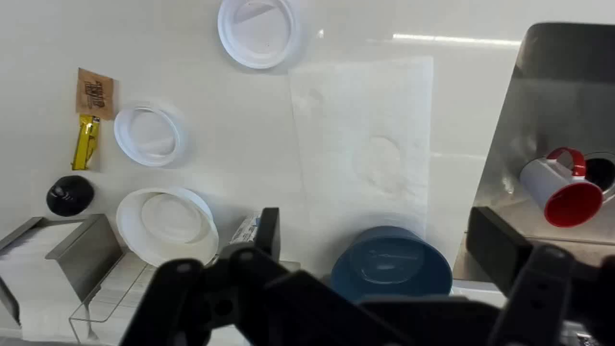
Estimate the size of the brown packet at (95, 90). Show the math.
Actual size ~ 6.1 cm
Endpoints: (94, 115), (97, 74)
Size in pixels = sqrt((97 - 94)**2 + (115 - 74)**2) = 41 px
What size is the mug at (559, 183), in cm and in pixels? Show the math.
Actual size ~ 12.8 cm
Endpoints: (545, 157), (580, 223)
Size in pixels = sqrt((580 - 545)**2 + (223 - 157)**2) = 75 px
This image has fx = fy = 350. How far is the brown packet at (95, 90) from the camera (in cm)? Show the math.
Depth = focal length * actual size / size in pixels = 350 * 6.1 / 41 = 52.1 cm
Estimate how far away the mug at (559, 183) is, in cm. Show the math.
Depth = focal length * actual size / size in pixels = 350 * 12.8 / 75 = 59.7 cm
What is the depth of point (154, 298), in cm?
9.5
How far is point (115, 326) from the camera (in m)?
0.529
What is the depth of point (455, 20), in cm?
41.0
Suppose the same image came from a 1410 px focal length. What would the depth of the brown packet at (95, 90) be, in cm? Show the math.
Depth = focal length * actual size / size in pixels = 1410 * 6.1 / 41 = 209.8 cm
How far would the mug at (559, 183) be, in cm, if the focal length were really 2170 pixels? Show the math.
Depth = focal length * actual size / size in pixels = 2170 * 12.8 / 75 = 370.3 cm
